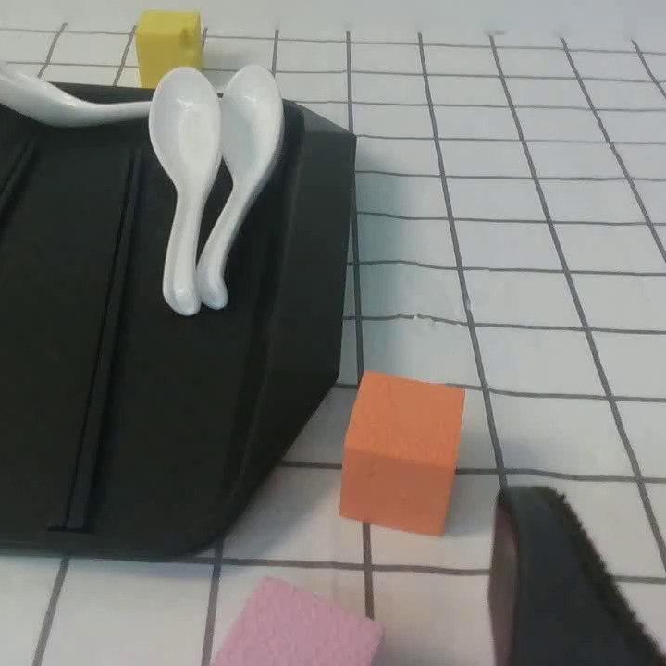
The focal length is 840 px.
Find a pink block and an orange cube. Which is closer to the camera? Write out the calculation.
Pink block: at (296, 633), depth ≈ 23.5 cm
Orange cube: at (400, 452), depth ≈ 27.3 cm
Compare the depths: 23.5 < 27.3
Answer: pink block
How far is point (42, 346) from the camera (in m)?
0.36
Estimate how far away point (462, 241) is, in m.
0.44
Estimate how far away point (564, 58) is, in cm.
60.4
